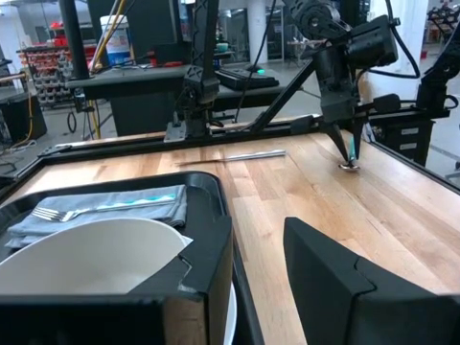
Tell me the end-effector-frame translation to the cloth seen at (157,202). 12.4 cm left, then 14.8 cm down, then 34.2 cm forward
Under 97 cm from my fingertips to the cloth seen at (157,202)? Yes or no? Yes
